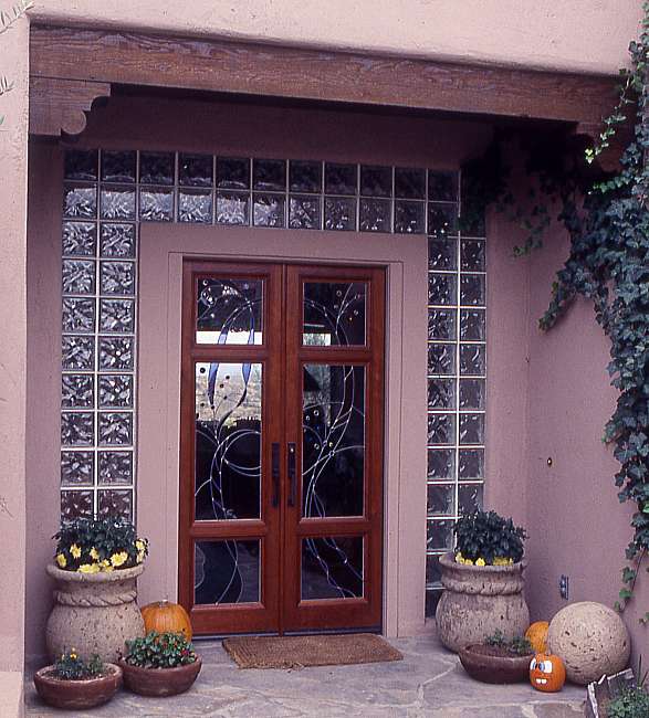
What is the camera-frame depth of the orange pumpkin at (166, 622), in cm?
621.5
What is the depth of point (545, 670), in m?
5.801
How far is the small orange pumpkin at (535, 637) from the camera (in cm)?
624.2
